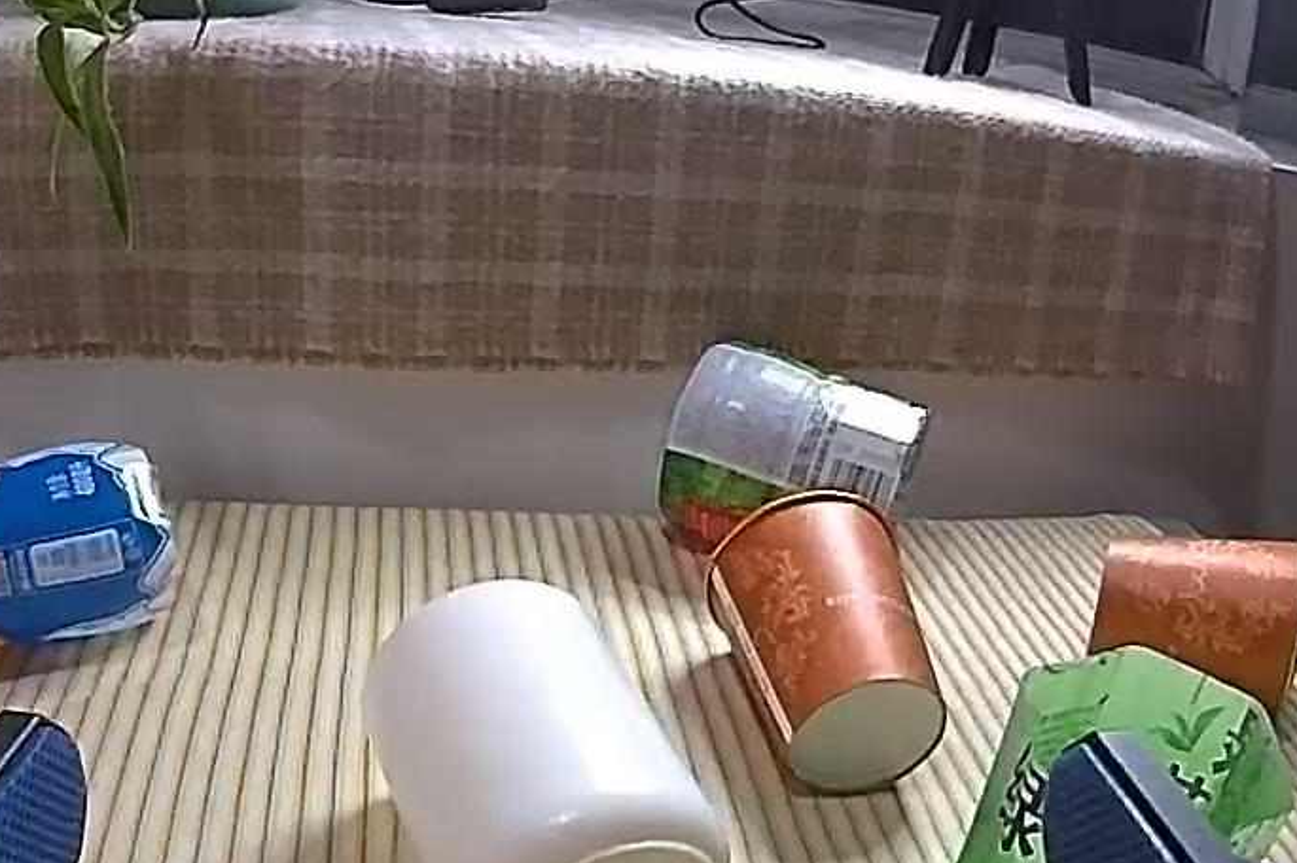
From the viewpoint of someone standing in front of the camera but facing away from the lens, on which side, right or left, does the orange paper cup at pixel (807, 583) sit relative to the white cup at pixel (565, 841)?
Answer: right
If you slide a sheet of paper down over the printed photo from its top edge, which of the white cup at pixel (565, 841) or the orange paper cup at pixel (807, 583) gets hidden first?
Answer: the orange paper cup
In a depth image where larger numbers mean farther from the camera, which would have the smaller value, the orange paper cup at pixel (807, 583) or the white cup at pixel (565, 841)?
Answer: the white cup
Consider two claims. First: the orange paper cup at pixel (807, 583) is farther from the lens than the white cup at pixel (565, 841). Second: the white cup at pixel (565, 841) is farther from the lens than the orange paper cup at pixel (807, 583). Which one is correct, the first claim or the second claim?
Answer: the first claim
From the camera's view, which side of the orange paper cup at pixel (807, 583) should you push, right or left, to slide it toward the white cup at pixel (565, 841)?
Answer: right
